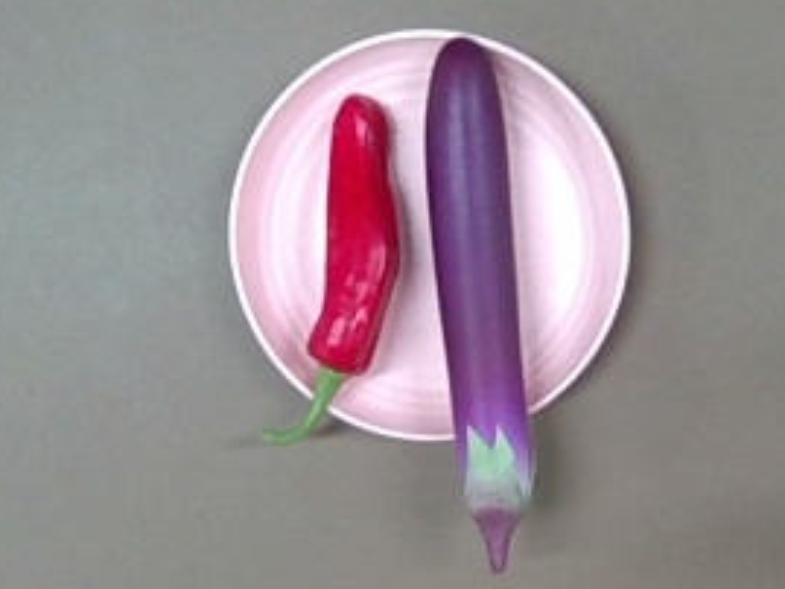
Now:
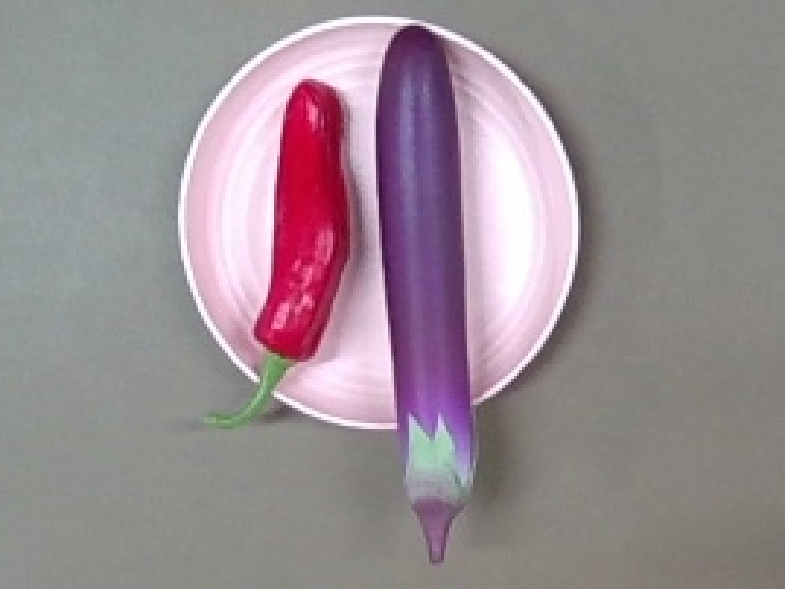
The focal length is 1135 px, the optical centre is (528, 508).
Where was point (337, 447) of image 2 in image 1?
[394, 460]
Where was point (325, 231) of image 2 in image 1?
[377, 246]
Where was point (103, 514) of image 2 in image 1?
[158, 534]
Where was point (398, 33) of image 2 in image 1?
[444, 46]
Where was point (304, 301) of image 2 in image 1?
[359, 316]
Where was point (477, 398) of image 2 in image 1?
[533, 405]
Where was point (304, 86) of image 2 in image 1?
[351, 100]
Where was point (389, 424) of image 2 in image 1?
[447, 435]
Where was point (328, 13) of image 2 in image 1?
[374, 27]
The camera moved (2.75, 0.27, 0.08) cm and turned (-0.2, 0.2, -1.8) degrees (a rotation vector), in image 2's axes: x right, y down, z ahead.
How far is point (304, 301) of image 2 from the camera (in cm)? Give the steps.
Same point in image 1: (359, 316)
Lens distortion: small
Corrected for the turn = (359, 316) rotated by (0.2, -0.2, 1.8) degrees = (361, 307)
Shift in x = 361 - 304 = 57 px
Pixels from centre = 361 - 528 = -167 px
Depth = (focal length * move right - pixels from centre * move ahead) / shift = (1135 * 2.75 - (-167) * 0.08) / 57 = (3121.25 - (-13.36)) / 57 = 3134.61 / 57 = 55.0 cm
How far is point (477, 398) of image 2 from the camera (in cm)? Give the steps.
Same point in image 1: (533, 405)
Lens distortion: small
Corrected for the turn = (533, 405) rotated by (0.2, -0.2, 1.8) degrees = (532, 401)
Shift in x = 532 - 477 = 55 px
Pixels from centre = 532 - 528 = 4 px
Depth = (focal length * move right - pixels from centre * move ahead) / shift = (1135 * 2.75 - 4 * 0.08) / 55 = (3121.25 - 0.32) / 55 = 3120.93 / 55 = 56.7 cm
